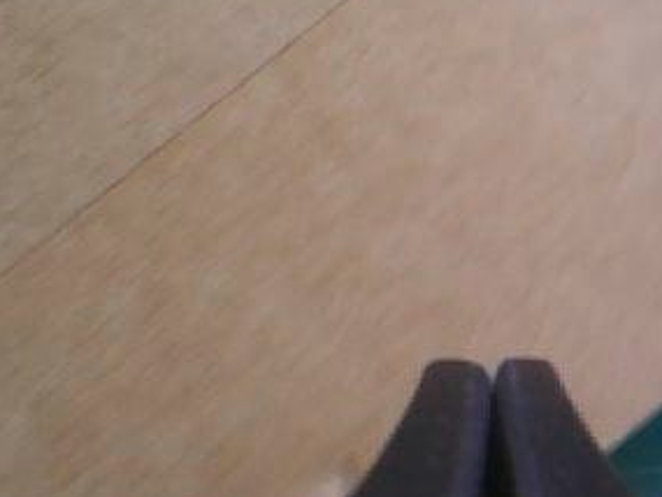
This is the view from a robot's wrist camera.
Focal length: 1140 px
- Compute the depth of point <421, 407> in camera coordinates.
[A] 5.7 centimeters
[B] 3.1 centimeters
[C] 1.7 centimeters
[D] 10.6 centimeters
- D
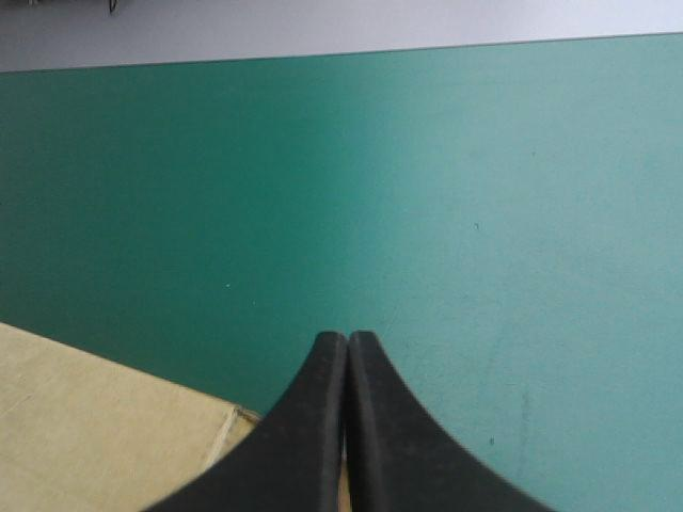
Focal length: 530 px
- Compute the depth of point <232, 341> in camera coordinates.
[A] 19.7 centimeters
[B] 30.4 centimeters
[C] 46.7 centimeters
- C
